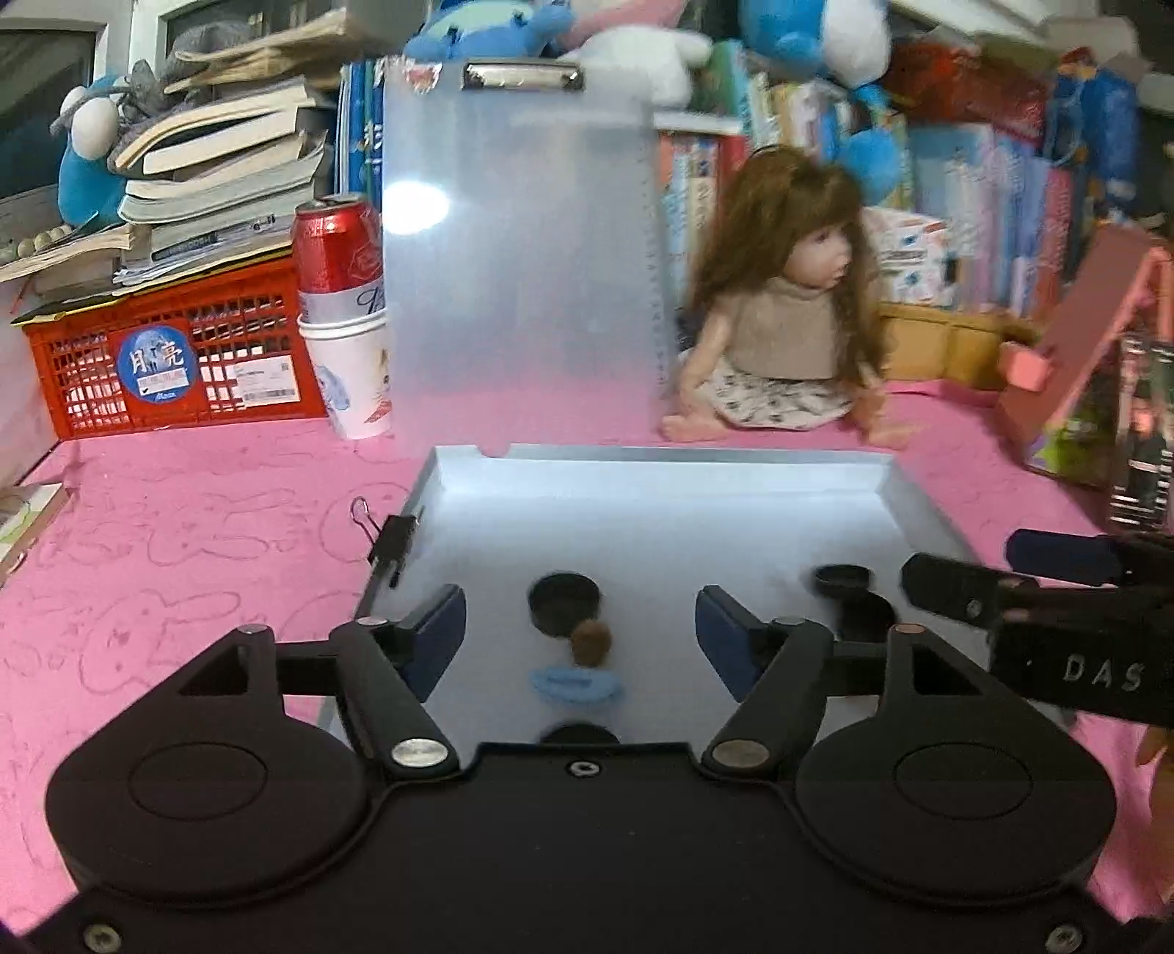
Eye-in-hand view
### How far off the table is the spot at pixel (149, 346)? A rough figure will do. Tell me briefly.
It's 8 centimetres up.

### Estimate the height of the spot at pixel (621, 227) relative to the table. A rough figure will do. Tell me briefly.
It's 14 centimetres up.

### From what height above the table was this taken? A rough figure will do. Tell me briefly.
The camera is at 19 centimetres.

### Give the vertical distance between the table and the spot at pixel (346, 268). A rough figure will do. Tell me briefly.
It's 13 centimetres up.

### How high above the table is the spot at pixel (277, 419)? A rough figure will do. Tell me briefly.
It's 0 centimetres up.

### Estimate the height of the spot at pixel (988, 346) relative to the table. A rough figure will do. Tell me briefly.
It's 5 centimetres up.

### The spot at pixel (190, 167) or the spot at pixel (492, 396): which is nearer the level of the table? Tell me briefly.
The spot at pixel (492, 396) is lower.

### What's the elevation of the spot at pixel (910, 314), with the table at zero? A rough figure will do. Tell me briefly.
Its height is 7 centimetres.

